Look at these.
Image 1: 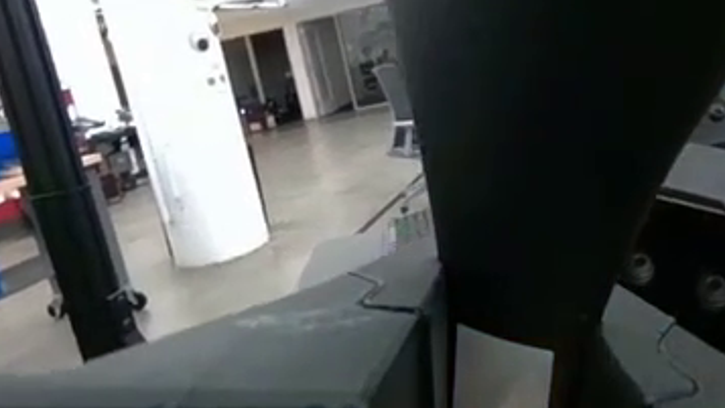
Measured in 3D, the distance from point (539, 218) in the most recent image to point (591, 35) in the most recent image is 0.02m.
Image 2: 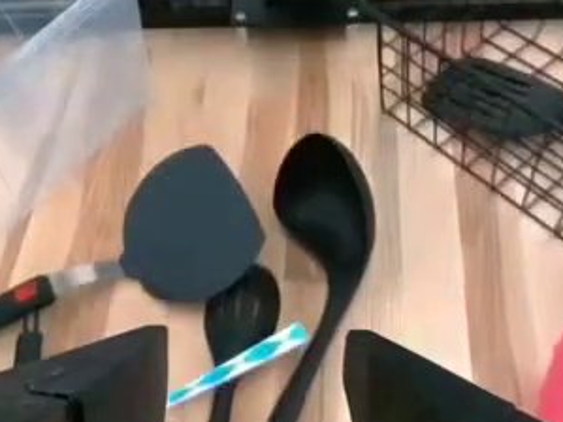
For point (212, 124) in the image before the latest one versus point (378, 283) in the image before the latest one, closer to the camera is point (378, 283) in the image before the latest one.
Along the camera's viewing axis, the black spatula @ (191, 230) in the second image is 0.47m out.
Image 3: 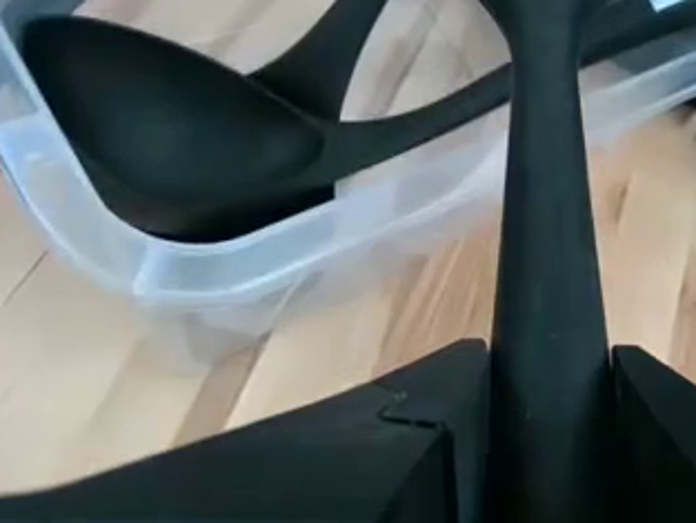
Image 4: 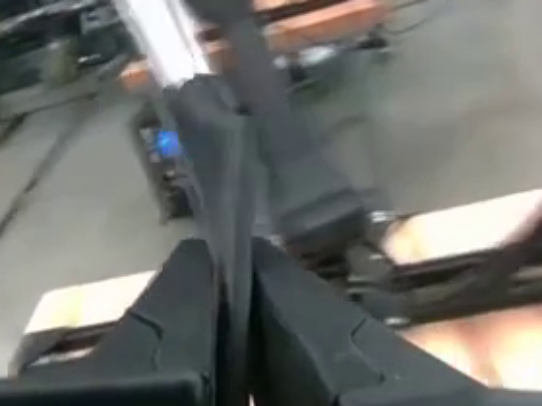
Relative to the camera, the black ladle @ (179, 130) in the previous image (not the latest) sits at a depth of 0.27m.
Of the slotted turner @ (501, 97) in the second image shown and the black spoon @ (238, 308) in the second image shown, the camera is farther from the slotted turner.
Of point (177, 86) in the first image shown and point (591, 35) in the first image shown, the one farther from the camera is point (177, 86) in the first image shown.
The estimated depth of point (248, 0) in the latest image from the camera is 0.56m.
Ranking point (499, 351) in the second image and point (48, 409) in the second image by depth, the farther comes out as point (499, 351) in the second image.
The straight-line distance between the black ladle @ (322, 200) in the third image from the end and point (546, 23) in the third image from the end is 0.31m.
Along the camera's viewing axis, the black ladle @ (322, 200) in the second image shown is 0.46m out.
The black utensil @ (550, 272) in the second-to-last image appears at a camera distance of 0.10m.
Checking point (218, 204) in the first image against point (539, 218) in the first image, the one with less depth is point (539, 218) in the first image.
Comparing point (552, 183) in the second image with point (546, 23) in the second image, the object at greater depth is point (546, 23) in the second image.
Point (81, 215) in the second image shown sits 0.51m from the camera.
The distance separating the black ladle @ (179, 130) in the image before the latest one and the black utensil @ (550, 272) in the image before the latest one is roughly 0.19m.
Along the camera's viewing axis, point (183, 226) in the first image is 4.70m out.
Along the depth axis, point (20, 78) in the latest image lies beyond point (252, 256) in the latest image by 4.87m.
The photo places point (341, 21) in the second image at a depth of 0.61m.
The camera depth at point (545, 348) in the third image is 0.10m.
